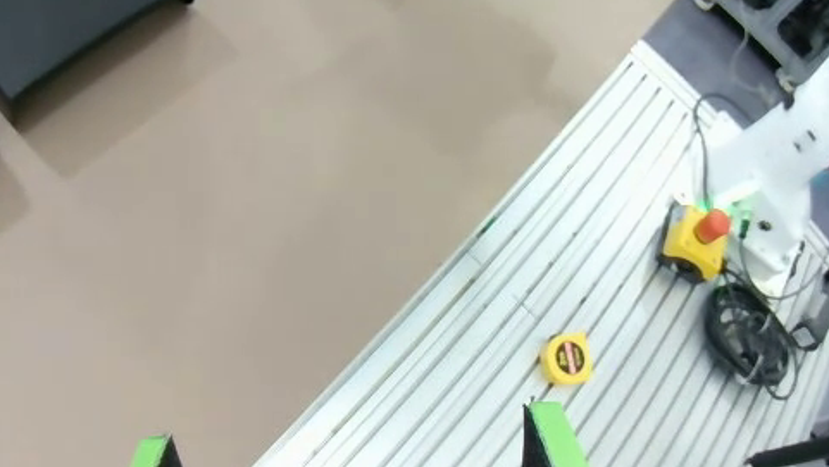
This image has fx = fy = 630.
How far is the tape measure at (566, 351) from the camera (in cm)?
72.7
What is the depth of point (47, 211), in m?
0.510
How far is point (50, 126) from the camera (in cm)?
53.7
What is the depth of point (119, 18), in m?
0.514
